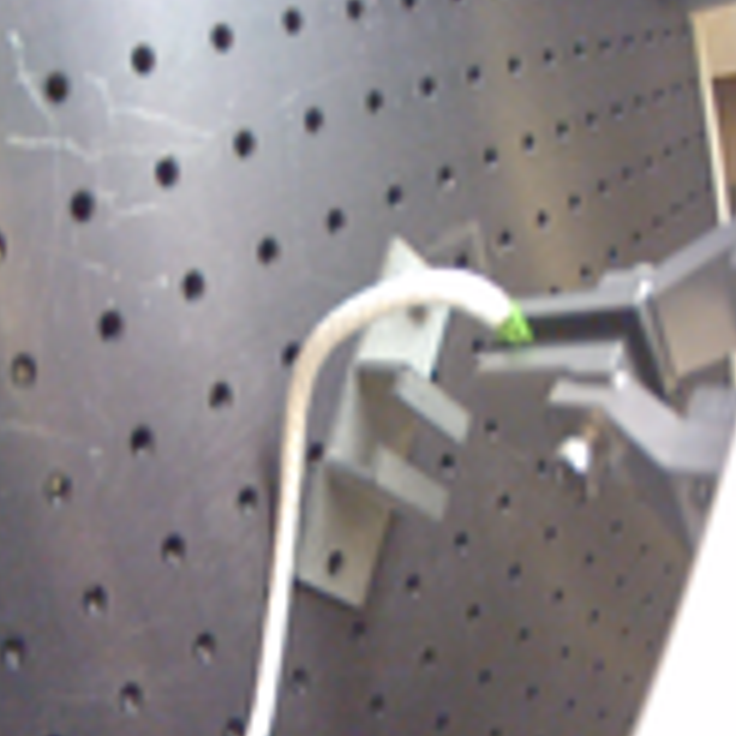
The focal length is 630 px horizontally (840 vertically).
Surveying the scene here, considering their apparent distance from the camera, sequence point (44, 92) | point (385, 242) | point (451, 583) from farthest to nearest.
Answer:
point (451, 583) > point (385, 242) > point (44, 92)

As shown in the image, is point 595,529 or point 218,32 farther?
point 595,529

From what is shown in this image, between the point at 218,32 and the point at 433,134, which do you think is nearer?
the point at 218,32

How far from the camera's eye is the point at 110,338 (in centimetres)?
17.2

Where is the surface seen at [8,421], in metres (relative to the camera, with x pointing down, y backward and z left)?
(0.010, -0.143, 0.092)

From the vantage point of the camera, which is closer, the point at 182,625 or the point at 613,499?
the point at 182,625

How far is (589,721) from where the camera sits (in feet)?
0.993

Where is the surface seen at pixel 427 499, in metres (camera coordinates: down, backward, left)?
(0.030, -0.188, -0.018)

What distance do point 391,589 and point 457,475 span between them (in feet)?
0.136

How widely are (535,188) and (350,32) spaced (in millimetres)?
99

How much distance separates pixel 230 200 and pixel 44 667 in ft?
0.369

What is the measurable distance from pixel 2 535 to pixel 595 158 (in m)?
0.269

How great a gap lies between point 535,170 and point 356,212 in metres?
0.095

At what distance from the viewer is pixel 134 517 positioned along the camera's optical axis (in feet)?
0.538

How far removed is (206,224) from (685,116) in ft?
1.001

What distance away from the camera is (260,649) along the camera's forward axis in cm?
18.8

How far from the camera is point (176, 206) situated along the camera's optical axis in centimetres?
16.8

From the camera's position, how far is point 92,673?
15.7 centimetres

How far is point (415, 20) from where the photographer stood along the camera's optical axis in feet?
0.705

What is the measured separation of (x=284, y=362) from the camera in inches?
7.56

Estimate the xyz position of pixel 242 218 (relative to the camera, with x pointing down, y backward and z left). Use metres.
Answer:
(-0.033, -0.180, 0.037)

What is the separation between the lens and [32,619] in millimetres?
147

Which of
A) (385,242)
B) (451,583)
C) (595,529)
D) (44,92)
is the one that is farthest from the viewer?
(595,529)
